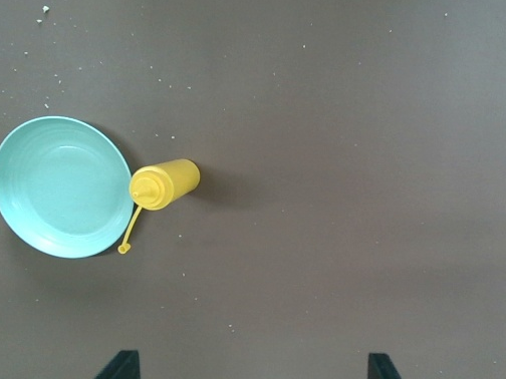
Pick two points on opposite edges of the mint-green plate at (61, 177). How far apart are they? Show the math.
Real size ≈ 19.6 cm
Opposite edges: (62, 117), (62, 257)
Size in pixels = 257 − 117 = 140 px
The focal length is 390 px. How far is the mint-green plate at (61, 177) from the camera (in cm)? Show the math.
Depth = focal length × real size / size in pixels = 390 × 19.6 / 140 = 54.6 cm
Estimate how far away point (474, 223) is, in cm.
55.5
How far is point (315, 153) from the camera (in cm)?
53.7
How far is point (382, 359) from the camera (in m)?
0.14
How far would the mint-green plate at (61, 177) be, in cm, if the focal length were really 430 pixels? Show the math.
Depth = focal length × real size / size in pixels = 430 × 19.6 / 140 = 60.2 cm
